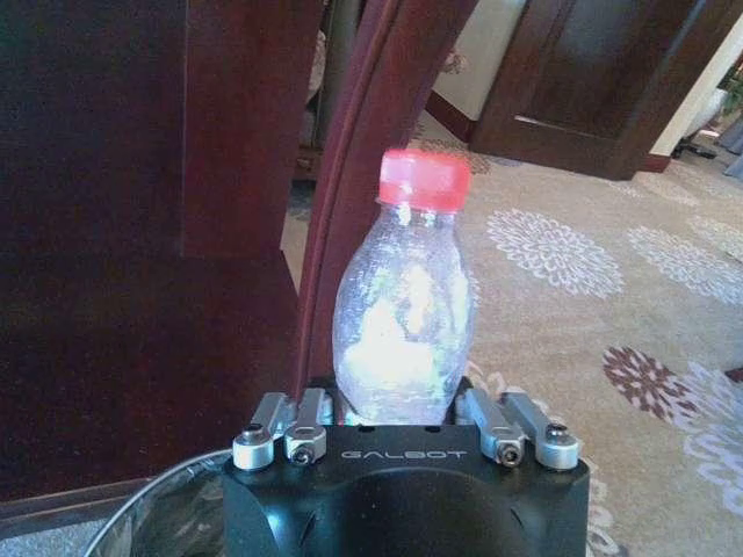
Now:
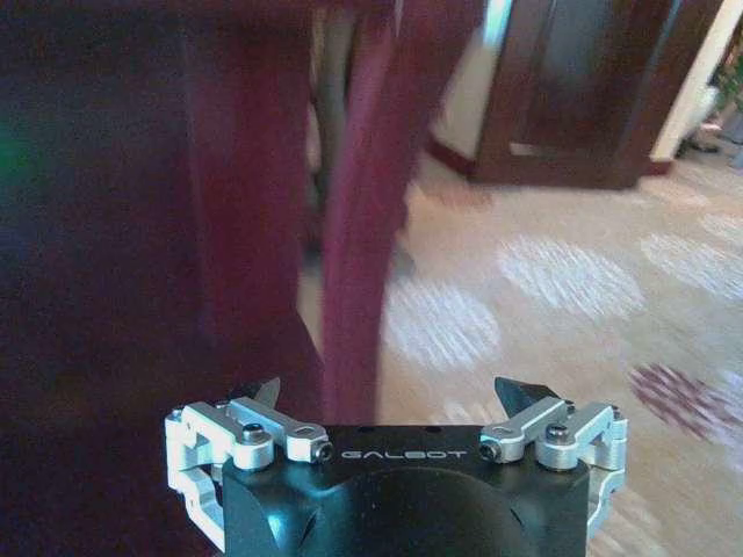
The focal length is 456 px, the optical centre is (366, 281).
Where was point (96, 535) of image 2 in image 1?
[37, 436]
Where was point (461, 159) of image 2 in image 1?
[464, 119]
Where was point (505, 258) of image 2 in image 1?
[494, 224]
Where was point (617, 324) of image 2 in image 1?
[595, 304]
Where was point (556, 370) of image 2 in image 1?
[532, 340]
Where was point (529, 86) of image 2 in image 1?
[546, 54]
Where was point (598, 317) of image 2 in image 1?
[578, 295]
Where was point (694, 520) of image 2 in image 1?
[643, 493]
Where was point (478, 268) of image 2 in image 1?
[467, 231]
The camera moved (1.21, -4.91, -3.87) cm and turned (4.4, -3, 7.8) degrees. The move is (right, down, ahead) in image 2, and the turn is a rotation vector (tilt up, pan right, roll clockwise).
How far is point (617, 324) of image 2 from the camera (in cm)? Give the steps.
In image 1: (595, 304)
Lens distortion: small
Corrected for the turn = (595, 304) rotated by (-4.4, 3, -7.8) degrees = (630, 306)
Disparity in y = 306 - 324 = -18 px
Pixels from centre = 306 - 281 = 25 px
Depth = (focal length × move down - pixels from centre × move ahead) / disparity = (456 × (-4.91) - 25 × (-3.87)) / (-18) = (-2238.96 - (-96.75)) / (-18) = -2142.21 / (-18) = 119.0 cm
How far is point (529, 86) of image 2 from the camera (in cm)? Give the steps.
In image 1: (546, 54)
Lens distortion: small
Corrected for the turn = (546, 54) rotated by (-4.4, 3, -7.8) degrees = (537, 69)
Disparity in y = 69 - 86 = -17 px
Pixels from centre = 69 - 281 = -212 px
Depth = (focal length × move down - pixels from centre × move ahead) / disparity = (456 × (-4.91) - (-212) × (-3.87)) / (-17) = (-2238.96 - 820.44) / (-17) = -3059.4 / (-17) = 180.0 cm
